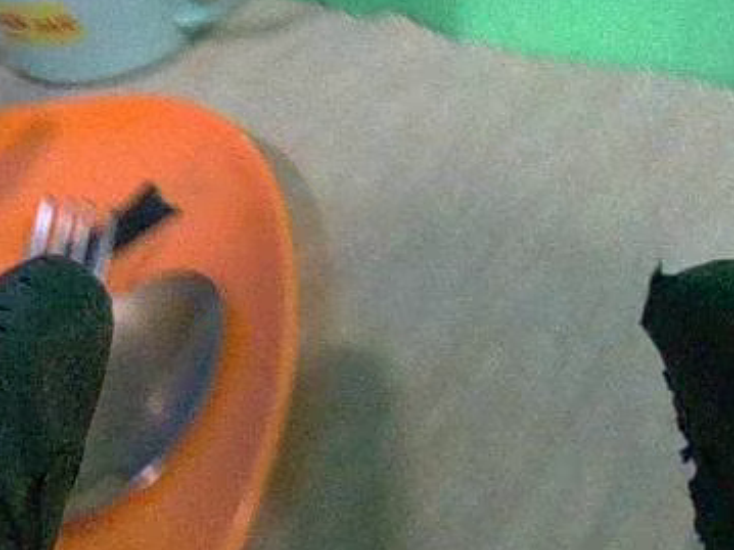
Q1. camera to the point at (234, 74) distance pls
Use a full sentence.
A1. By my estimate, the point at (234, 74) is 11.3 inches from the camera.

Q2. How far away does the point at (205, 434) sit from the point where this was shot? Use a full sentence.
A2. The range from the camera to the point at (205, 434) is 6.9 inches.

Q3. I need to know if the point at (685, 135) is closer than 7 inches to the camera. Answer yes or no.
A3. no

